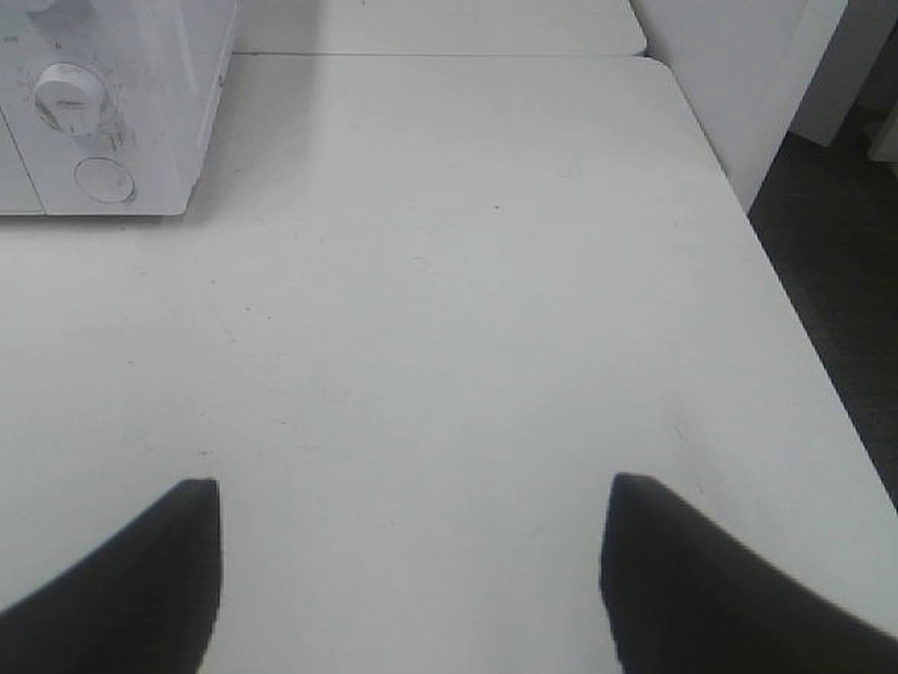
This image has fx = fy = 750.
Which direction along each gripper axis, and how far, to get the fingertips on the microwave at (71,106), in millimeters?
Answer:
185 mm to the left, 38 mm up and 351 mm forward
How far to the side of the end effector does the round button at (105,180) lie, in millimeters?
Answer:
190 mm to the left
